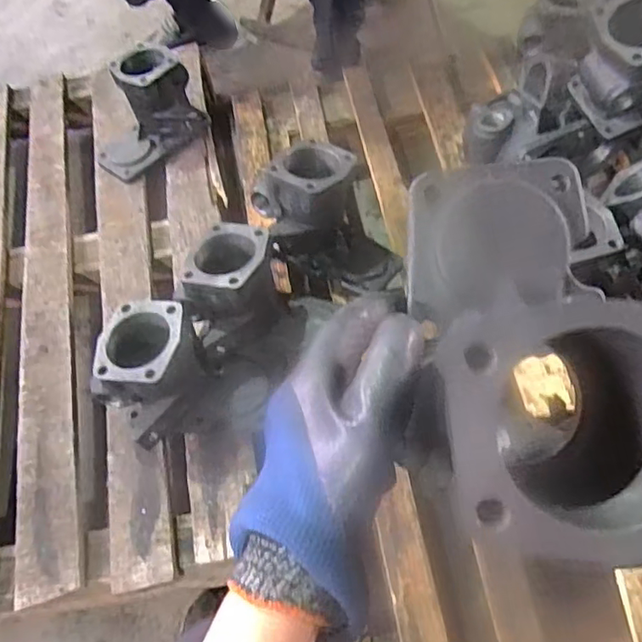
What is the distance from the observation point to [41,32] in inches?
53.62

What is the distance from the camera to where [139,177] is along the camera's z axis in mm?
949

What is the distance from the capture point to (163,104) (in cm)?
88.6

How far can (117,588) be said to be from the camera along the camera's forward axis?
2.080ft

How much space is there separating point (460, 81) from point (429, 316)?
2.751 ft

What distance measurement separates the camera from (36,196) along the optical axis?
3.090 ft

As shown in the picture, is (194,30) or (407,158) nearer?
(407,158)

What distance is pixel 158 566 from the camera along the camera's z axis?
0.630 metres

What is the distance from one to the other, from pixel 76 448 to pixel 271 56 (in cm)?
92.6

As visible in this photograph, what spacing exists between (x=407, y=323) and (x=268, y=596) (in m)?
0.133

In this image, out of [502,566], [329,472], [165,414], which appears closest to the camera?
[329,472]

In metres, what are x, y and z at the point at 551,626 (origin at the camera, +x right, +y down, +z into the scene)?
(0.225, 0.298, 0.564)

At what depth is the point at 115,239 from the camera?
2.871ft

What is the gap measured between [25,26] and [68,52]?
0.141 m

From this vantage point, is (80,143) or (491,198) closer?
(491,198)

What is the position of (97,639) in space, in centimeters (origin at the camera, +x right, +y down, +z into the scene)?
(-27.9, 39.7, 72.0)

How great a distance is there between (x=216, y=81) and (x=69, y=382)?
79.0 centimetres

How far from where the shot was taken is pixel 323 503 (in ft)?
0.795

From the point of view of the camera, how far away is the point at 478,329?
1.057 feet

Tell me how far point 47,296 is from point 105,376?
30.0 centimetres

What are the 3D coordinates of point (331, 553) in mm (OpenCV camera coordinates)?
(4, 96, 240)

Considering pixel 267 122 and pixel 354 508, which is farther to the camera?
pixel 267 122

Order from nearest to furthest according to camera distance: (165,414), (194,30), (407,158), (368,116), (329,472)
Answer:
1. (329,472)
2. (165,414)
3. (368,116)
4. (407,158)
5. (194,30)
